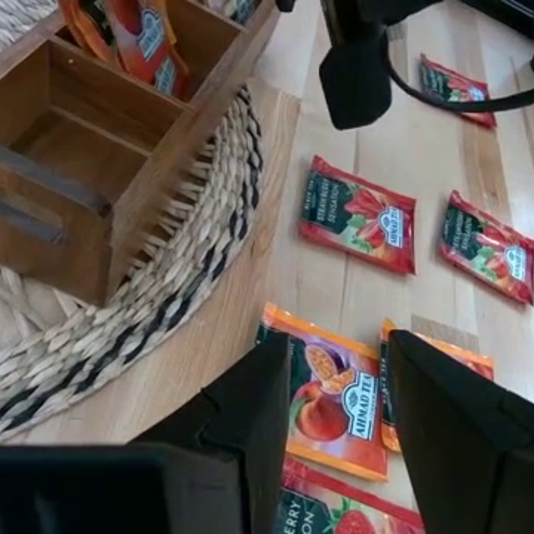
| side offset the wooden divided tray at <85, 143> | 4.5 in left. |
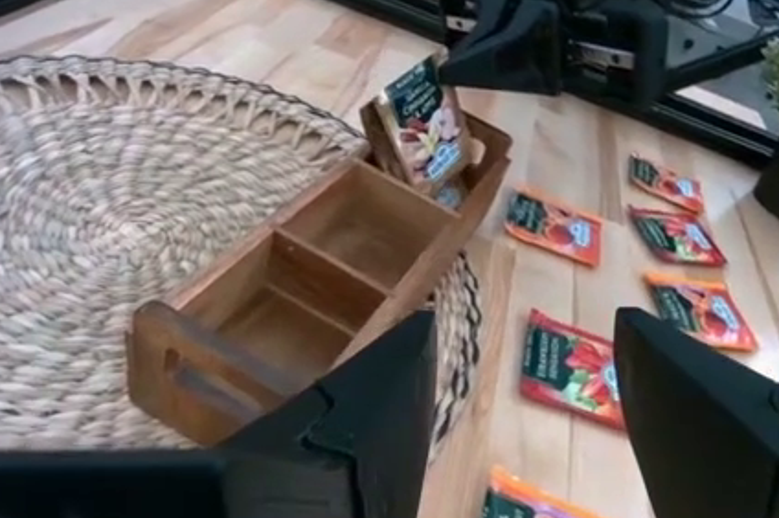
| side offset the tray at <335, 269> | 3.0 in left. |
